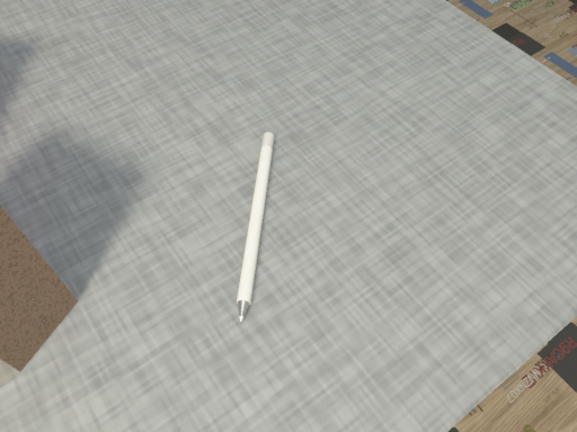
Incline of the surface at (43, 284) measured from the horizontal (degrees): 90
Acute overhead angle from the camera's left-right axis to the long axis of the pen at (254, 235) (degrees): 85
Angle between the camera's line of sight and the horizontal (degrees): 56
